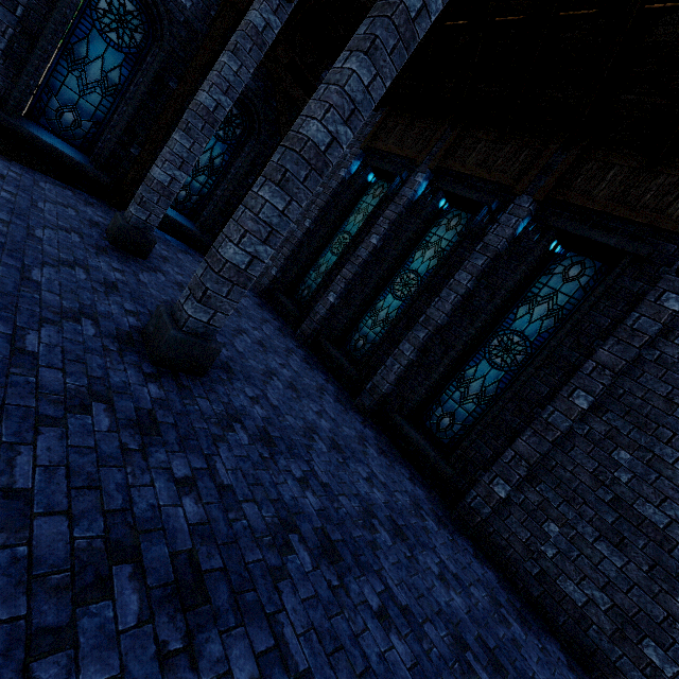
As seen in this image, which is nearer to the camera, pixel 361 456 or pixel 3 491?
pixel 3 491

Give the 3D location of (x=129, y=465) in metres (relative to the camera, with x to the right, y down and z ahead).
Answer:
(-1.66, 1.00, 2.69)

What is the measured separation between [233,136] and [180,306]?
28.4ft

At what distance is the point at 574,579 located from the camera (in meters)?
4.88

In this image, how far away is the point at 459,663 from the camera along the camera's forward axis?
3.16 meters

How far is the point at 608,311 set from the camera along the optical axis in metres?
5.80

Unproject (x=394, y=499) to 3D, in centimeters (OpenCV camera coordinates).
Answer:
(83, 243, 516)

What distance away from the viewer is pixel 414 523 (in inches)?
193

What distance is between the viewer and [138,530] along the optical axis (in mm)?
2299

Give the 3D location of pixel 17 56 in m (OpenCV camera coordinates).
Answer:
(-6.76, -5.94, 7.13)

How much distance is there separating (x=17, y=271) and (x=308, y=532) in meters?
4.38

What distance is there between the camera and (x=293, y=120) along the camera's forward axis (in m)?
10.6

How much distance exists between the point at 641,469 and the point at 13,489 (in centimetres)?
690

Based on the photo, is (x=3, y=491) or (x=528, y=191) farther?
(x=528, y=191)

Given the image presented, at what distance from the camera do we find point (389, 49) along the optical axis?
3672 millimetres

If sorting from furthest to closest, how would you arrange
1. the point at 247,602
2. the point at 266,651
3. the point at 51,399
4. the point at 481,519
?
the point at 481,519 > the point at 51,399 > the point at 247,602 > the point at 266,651

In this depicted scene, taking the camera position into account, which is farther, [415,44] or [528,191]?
[528,191]

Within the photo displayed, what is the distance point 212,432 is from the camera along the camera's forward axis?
12.2 feet

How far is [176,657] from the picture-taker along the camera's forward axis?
1.86 metres

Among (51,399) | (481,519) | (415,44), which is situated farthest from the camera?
(481,519)

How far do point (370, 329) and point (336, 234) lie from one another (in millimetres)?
3776

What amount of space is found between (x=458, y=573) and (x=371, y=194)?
9.71 m

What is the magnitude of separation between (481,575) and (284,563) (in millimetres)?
3561
